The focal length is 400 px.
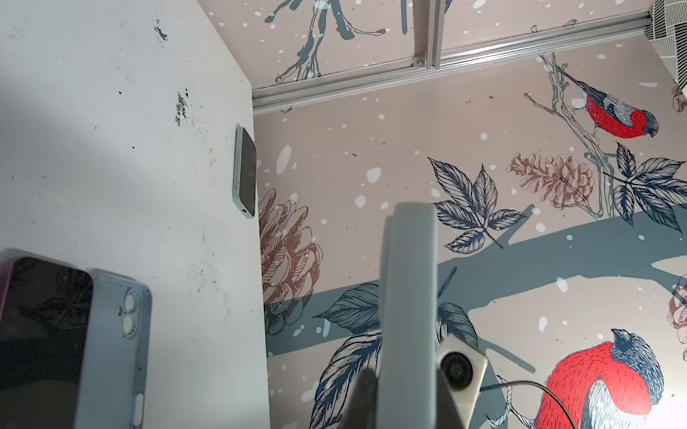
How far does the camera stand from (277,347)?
0.809m

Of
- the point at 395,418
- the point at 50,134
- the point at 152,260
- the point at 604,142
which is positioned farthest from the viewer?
the point at 604,142

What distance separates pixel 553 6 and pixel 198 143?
760 millimetres

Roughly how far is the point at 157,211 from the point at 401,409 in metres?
0.457

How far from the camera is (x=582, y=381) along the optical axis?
68.1cm

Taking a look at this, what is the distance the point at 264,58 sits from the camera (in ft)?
2.745

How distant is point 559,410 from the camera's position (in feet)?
2.235

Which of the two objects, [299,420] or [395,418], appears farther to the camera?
[299,420]

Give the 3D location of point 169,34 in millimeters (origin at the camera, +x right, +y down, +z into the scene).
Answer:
(-233, -232, 558)

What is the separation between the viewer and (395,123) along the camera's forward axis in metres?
0.877

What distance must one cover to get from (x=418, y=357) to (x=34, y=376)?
31.5cm

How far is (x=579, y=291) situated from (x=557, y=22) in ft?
1.845

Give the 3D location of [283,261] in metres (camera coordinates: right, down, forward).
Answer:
(-0.113, 0.082, 0.847)

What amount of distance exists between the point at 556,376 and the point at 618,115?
51.6 cm

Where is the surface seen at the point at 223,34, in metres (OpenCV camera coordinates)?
(-0.224, -0.322, 0.765)

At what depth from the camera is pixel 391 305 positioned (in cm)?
8.1

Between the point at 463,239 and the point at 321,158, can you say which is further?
the point at 321,158

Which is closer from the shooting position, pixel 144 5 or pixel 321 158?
pixel 144 5

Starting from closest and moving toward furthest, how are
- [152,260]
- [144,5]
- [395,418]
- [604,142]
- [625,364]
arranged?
[395,418], [152,260], [144,5], [625,364], [604,142]

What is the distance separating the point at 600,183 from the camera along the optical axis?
2.450 ft

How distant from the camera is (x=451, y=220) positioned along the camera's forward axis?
2.596 feet

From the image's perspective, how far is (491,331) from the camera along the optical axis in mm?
728

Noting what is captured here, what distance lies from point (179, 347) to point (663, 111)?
960mm
